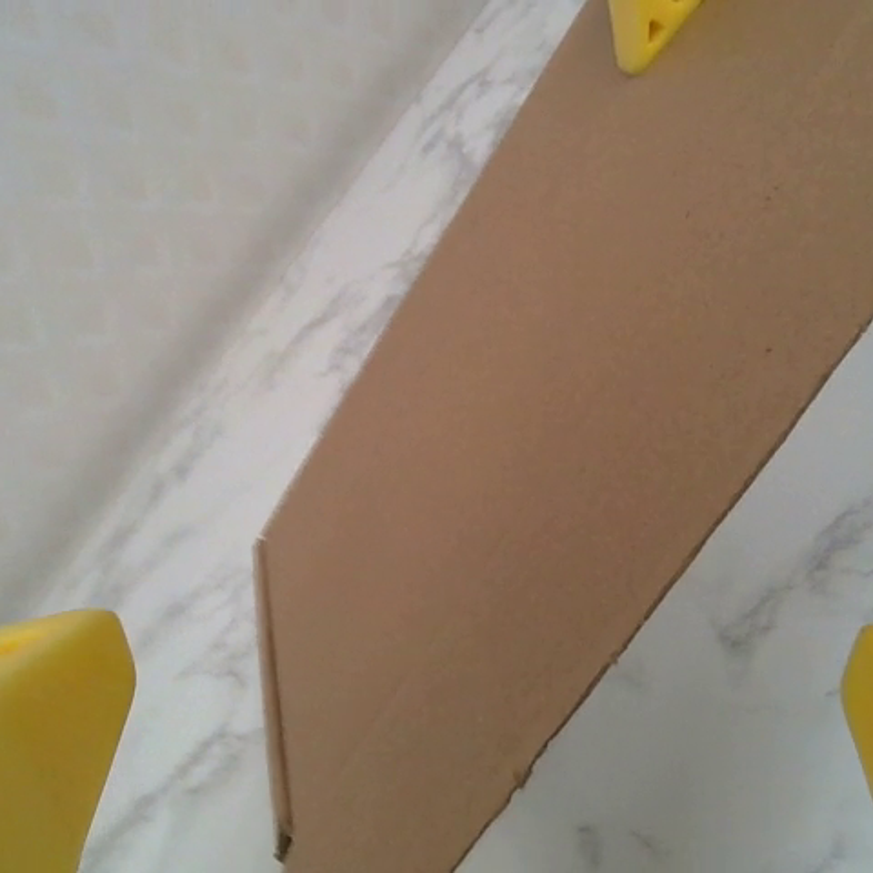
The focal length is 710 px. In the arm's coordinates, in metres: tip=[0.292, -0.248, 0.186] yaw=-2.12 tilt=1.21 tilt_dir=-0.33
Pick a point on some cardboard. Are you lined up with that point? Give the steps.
Cardboard: at (679, 237)
Where the gripper would land if lowered vertically: (775, 824)
Gap right in the picture: about 0.032 m (measured parallel to the ground, though from here the point appears left of the landing spot)
Gap up in the picture: about 0.101 m
Picture right, in the arm's axes = (cos(yaw), sin(yaw)) = (cos(-2.12), sin(-2.12)) = (-0.522, -0.853)
Picture up, in the arm's axes = (-sin(yaw), cos(yaw)) = (0.853, -0.522)
Move = gap right * picture right + gap up * picture up = 0.032 * (-0.522, -0.853) + 0.101 * (0.853, -0.522) = (0.069, -0.080) m
Goal = tip + move = (0.292, -0.248) + (0.069, -0.080) = (0.361, -0.328) m
Length of the move = sqrt(0.069^2 + (-0.080)^2) = 0.106 m
Lined up (within 0.02 m)? 0.106 >= 0.02, so no
